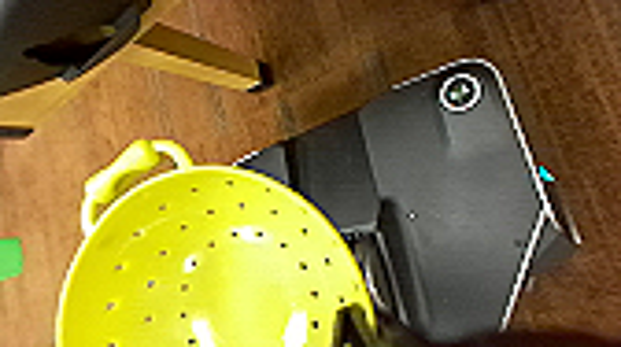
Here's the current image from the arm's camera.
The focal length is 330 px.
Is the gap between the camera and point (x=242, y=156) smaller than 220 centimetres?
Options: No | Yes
Yes
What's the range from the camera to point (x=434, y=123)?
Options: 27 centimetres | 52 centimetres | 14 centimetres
52 centimetres
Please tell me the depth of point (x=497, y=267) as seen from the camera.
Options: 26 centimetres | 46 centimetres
46 centimetres
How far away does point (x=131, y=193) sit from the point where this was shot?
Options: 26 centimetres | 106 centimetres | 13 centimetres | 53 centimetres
13 centimetres
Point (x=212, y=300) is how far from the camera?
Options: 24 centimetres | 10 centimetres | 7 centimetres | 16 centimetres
16 centimetres
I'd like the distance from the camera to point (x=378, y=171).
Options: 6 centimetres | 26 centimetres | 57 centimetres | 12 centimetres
57 centimetres
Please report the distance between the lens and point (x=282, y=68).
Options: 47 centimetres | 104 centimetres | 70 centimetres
104 centimetres
